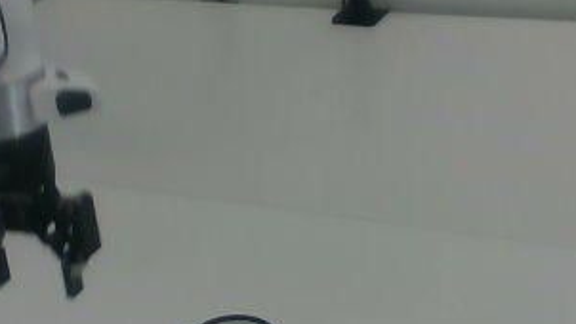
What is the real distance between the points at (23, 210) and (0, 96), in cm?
11.6
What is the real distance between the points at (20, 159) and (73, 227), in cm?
7.7
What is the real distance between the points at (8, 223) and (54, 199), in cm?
5.9
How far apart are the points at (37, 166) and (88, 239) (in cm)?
8.5
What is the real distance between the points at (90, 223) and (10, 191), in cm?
7.8
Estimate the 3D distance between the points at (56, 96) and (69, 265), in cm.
16.1
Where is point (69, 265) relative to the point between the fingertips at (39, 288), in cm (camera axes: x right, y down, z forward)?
3.3, -2.2, -4.2
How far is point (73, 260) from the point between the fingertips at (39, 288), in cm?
6.6
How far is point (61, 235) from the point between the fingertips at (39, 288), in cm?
7.4
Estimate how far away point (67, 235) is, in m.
1.06
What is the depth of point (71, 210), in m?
1.01
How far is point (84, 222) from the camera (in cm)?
103.0
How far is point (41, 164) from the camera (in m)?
1.01
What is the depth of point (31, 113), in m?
0.98
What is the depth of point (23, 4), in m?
0.95
